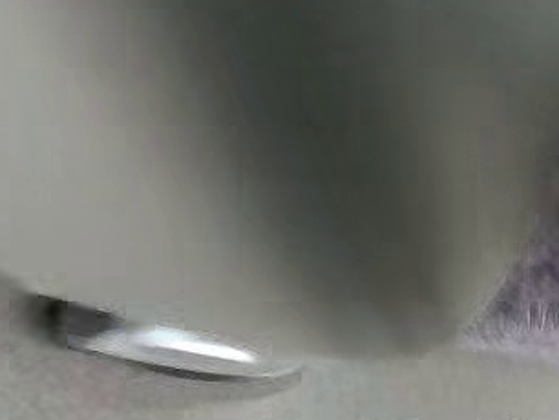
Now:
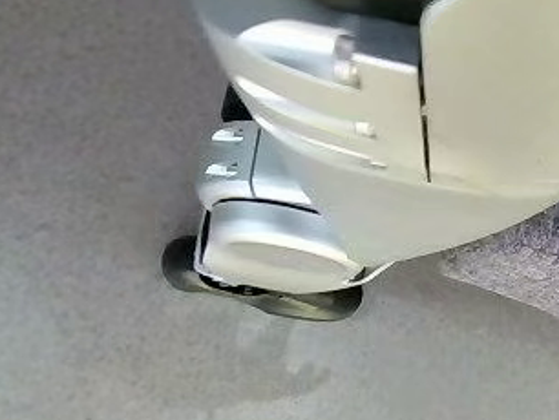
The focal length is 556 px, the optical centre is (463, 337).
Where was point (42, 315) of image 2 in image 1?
out of view
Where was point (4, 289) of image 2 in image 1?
out of view
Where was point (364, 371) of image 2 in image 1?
out of view
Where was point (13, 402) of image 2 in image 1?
out of view
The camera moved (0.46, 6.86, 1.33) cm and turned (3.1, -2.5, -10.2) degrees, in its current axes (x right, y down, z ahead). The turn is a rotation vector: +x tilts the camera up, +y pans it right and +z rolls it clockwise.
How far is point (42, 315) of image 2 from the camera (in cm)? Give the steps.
In image 1: out of view, so can't triangulate
Depth ≈ 47.5 cm
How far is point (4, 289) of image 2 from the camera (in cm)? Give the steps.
In image 1: out of view, so can't triangulate
Depth ≈ 46.6 cm
